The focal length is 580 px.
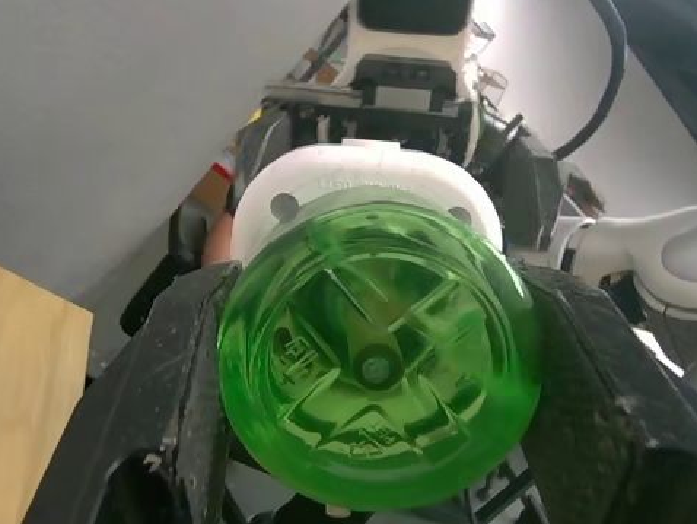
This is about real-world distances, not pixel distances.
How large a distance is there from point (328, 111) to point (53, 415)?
1.219ft

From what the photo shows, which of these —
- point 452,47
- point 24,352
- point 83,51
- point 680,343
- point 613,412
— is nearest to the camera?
point 613,412

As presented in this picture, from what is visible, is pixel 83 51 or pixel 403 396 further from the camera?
pixel 83 51

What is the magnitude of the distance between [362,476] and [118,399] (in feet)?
0.123

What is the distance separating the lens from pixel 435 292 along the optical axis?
8.1 cm

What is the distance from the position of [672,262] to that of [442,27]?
0.631 feet

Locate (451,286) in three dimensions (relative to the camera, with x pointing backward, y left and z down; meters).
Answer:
(-0.080, -0.014, 0.003)

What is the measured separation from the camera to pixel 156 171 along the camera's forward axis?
81.9cm

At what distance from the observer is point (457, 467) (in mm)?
83

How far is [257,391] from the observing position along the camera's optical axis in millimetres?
82

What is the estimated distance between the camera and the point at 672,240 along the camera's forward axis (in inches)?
12.20

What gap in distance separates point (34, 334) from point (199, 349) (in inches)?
19.51

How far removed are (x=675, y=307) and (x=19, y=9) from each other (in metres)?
0.691

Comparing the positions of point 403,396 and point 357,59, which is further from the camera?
point 357,59

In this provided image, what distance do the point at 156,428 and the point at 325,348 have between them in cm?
2.9

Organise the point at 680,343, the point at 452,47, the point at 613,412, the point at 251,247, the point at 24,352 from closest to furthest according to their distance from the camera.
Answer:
1. the point at 613,412
2. the point at 251,247
3. the point at 452,47
4. the point at 680,343
5. the point at 24,352

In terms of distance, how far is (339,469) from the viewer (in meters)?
0.084

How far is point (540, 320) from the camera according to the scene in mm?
83

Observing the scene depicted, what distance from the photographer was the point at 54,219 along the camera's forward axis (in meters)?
0.799

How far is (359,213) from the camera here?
8.3 cm

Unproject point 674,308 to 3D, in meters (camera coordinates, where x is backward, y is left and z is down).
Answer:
(-0.301, -0.165, 0.023)

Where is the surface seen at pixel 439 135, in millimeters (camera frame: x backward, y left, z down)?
(-191, -30, -42)

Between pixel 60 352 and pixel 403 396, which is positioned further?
pixel 60 352
